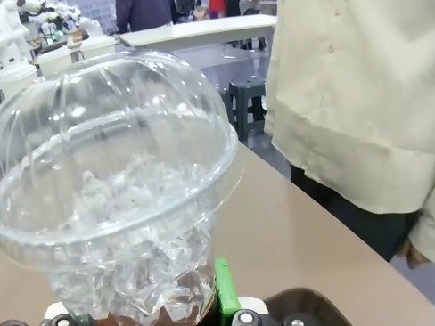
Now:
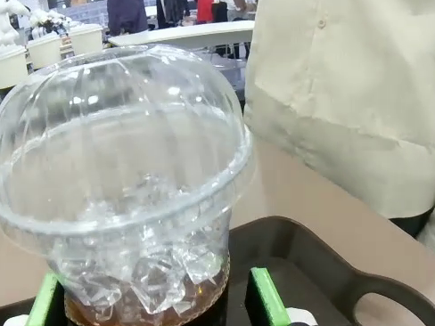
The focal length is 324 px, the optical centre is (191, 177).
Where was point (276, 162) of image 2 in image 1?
[299, 208]
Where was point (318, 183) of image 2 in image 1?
[340, 236]
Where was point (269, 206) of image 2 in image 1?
[292, 264]
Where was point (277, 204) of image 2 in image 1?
[300, 261]
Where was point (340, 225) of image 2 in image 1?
[359, 287]
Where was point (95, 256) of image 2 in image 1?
on the gripper
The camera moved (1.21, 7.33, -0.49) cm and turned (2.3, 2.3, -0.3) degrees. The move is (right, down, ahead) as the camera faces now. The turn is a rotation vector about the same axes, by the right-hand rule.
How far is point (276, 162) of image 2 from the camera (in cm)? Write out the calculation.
Match in image 1: (299, 208)
Lens distortion: too large to triangulate
Estimated depth ≈ 39.3 cm
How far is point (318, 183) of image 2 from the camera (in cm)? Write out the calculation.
Match in image 1: (340, 236)
Lens distortion: too large to triangulate
Estimated depth ≈ 34.3 cm
